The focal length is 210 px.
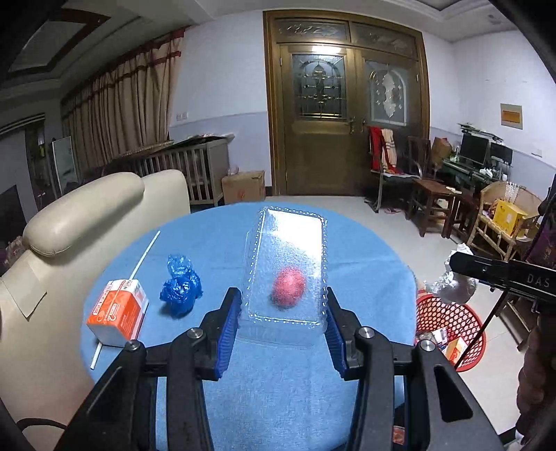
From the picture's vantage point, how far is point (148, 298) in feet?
1.38

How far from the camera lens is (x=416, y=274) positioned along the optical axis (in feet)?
4.33

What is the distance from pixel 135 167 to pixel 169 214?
1822 mm

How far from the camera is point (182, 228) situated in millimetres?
734

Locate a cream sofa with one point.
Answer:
[80, 226]

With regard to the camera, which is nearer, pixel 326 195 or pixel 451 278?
pixel 451 278

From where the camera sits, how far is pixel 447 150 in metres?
1.96

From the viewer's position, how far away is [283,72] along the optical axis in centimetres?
206.8

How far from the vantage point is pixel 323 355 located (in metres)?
0.30

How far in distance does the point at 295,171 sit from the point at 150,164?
1.83m

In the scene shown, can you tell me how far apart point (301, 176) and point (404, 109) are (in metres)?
1.78

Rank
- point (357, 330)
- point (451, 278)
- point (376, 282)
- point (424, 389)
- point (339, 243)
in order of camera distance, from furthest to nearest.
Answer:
point (339, 243) → point (376, 282) → point (451, 278) → point (357, 330) → point (424, 389)

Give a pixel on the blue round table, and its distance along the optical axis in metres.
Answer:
(365, 278), 0.458 metres

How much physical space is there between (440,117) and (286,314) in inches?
136.97

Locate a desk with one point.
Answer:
(463,171)

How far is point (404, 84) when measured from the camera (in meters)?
1.92

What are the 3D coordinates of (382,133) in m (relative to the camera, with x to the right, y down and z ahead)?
(1.305, -1.302, 2.200)

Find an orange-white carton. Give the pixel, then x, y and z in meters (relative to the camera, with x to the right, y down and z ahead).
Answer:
(120,312), at (-0.280, 0.133, 0.288)

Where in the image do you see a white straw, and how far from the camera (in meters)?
(141,260), 0.557 meters

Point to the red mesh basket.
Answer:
(448,330)

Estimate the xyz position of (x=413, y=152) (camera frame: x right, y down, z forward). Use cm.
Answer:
(181.9, -115.2, 226.5)

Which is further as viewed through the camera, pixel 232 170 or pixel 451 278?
pixel 232 170

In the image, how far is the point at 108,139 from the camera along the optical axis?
2.38 meters
